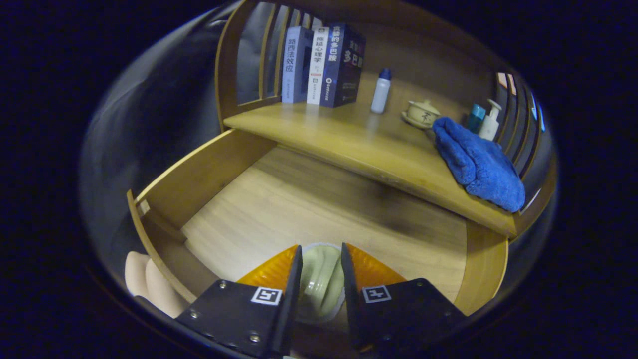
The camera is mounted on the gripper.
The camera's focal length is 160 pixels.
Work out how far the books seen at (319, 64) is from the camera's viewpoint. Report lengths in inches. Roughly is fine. 10
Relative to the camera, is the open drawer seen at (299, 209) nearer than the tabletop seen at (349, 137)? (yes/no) No
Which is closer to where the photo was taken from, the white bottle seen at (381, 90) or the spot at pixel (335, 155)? spot at pixel (335, 155)
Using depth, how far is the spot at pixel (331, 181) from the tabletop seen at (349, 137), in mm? 125
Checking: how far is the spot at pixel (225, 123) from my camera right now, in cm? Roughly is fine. 22
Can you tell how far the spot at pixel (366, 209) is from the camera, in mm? 270
